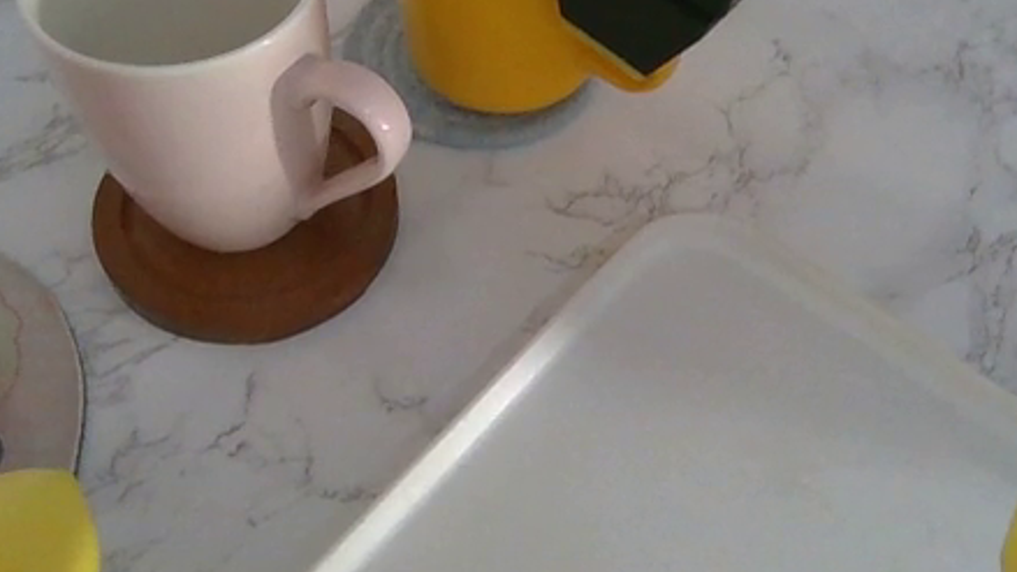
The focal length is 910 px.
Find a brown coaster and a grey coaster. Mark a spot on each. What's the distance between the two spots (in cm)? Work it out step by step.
Brown coaster: at (242, 281), depth ≈ 31.4 cm
Grey coaster: at (439, 119), depth ≈ 37.1 cm
Gap in the image plane ≈ 8.9 cm
Depth gap = 37.1 − 31.4 = 5.7 cm
Distance = √(gap in the image plane² + depth gap²) = √(8.9² + 5.7²) = 10.6 cm
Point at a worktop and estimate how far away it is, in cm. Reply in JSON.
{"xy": [1006, 61], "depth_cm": 42.4}
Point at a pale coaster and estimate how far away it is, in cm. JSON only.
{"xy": [22, 339], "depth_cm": 30.2}
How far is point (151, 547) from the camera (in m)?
0.269
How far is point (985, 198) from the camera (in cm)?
37.4
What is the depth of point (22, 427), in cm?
28.4
